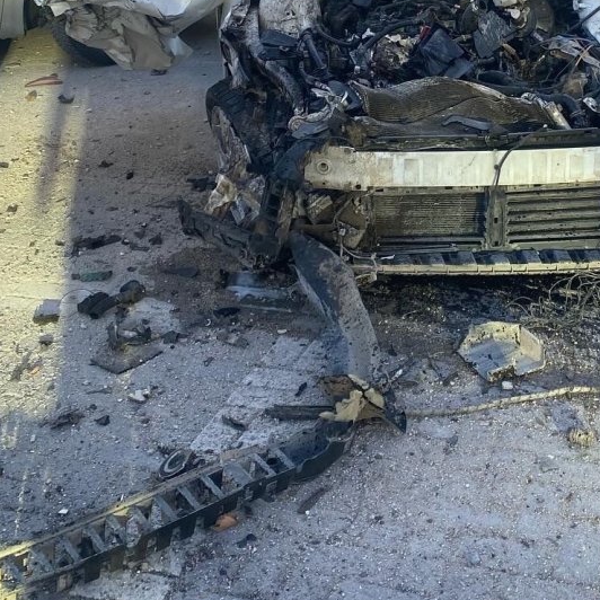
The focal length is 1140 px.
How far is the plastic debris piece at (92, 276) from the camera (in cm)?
492.2
